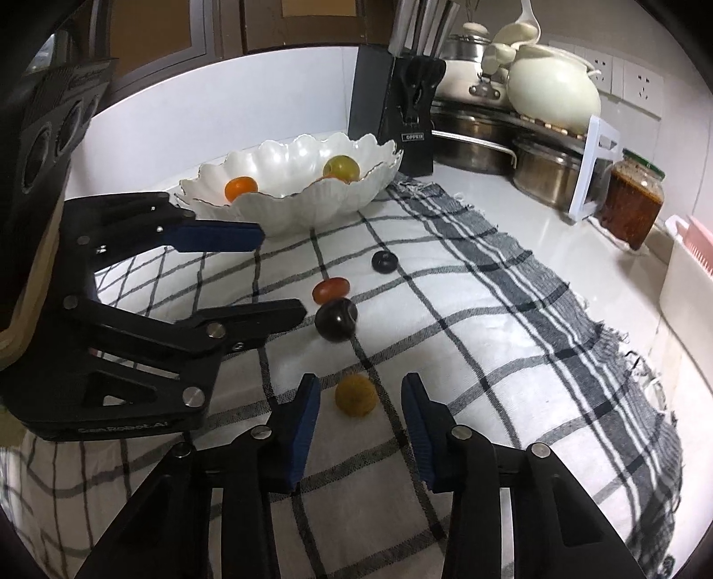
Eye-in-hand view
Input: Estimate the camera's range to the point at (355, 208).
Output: 26.9 centimetres
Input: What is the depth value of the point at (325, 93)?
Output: 40.3 centimetres
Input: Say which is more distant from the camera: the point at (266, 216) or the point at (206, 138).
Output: the point at (206, 138)
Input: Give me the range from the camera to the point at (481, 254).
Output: 24.2 centimetres
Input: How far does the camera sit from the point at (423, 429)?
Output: 8.3 centimetres
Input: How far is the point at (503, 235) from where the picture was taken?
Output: 25.9 centimetres
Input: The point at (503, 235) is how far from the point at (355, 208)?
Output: 16.1 centimetres
